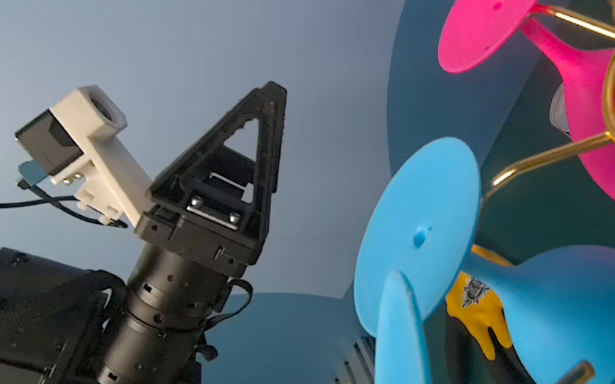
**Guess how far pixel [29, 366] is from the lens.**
34.7 centimetres

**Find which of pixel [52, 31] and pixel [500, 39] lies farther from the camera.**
Pixel [52, 31]

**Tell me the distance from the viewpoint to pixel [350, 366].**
80.2 centimetres

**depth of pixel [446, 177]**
18.1 centimetres

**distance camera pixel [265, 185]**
31.2 centimetres

